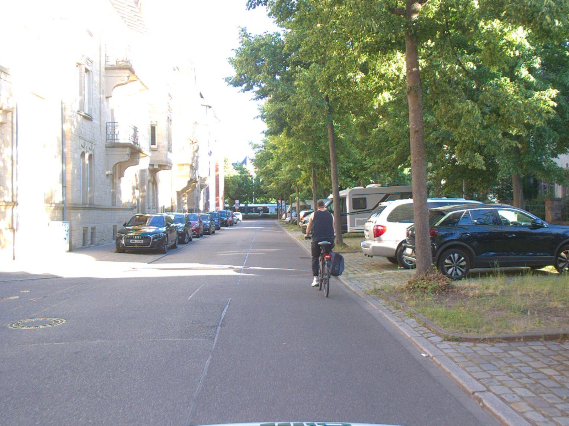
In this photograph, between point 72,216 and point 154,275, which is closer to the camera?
point 154,275

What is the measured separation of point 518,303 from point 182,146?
4514 cm

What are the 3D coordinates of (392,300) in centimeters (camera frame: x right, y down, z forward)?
(178, 137, 949)

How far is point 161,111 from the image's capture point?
36918 millimetres

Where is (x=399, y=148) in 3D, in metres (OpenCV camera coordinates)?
(5.32, -2.84, 26.58)

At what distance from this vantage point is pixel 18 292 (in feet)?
37.8

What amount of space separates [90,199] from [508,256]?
1827 centimetres

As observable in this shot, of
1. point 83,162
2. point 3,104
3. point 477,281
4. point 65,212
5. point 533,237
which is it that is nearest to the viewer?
point 477,281

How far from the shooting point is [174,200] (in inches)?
1875

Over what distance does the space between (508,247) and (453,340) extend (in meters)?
6.46

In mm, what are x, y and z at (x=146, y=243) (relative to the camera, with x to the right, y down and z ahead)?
(-5205, 1102, 21561)

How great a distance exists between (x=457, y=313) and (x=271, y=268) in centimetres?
790

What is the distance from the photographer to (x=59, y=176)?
2154 centimetres

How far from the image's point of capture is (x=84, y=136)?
2358 cm

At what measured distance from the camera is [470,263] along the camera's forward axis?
1242 cm

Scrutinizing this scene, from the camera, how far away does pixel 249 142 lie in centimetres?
4706

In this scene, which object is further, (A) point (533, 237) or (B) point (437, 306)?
(A) point (533, 237)

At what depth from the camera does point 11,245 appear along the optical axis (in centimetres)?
1729

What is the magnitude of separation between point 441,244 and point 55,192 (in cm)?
1476

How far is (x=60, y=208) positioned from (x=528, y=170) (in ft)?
58.4

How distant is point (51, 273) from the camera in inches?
577

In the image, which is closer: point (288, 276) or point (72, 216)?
point (288, 276)

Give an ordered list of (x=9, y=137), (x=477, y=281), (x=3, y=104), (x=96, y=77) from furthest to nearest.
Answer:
(x=96, y=77), (x=9, y=137), (x=3, y=104), (x=477, y=281)
